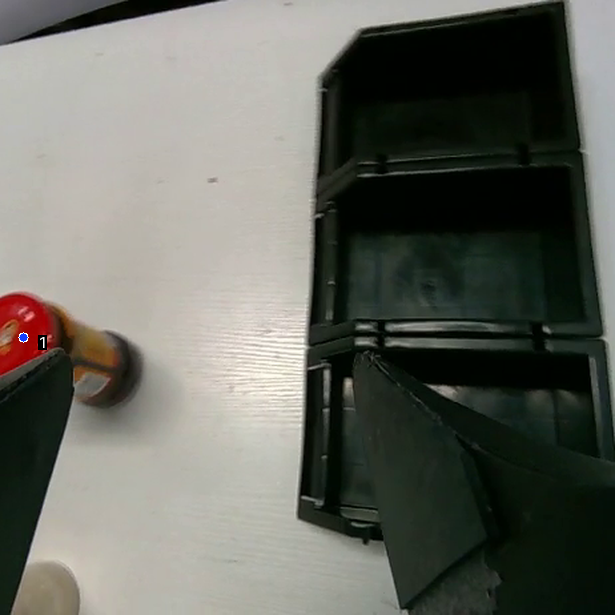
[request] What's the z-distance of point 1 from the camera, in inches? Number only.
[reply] 13.3
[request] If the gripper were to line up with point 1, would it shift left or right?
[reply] left
